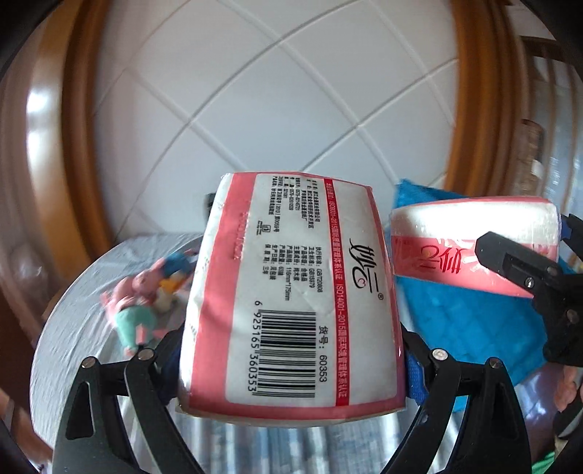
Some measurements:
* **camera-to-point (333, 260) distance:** 85 millimeters
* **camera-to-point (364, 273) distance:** 85 millimeters
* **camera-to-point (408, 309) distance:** 530 millimeters
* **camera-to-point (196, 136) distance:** 659 millimeters
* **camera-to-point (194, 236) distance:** 813 millimeters
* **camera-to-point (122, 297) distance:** 404 millimeters
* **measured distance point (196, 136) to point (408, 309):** 854 millimeters
